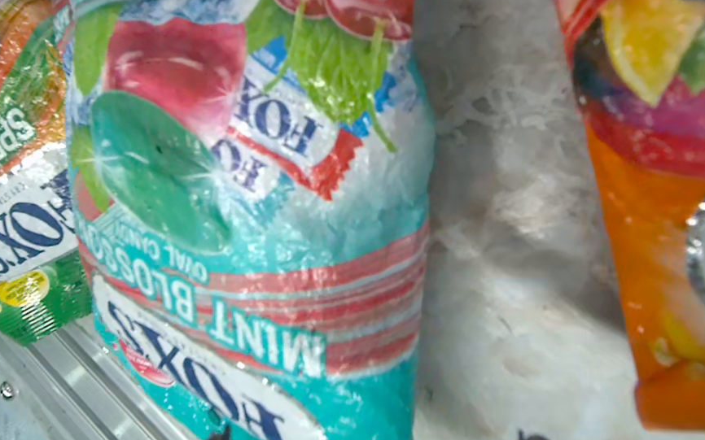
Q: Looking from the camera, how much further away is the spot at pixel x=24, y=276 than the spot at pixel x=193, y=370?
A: 4.1in
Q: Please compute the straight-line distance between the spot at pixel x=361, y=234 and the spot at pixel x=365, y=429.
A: 1.6in
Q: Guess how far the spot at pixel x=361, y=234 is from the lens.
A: 4.1in
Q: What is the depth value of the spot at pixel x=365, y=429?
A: 4.6in
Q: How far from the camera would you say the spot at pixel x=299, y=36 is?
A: 3.8in
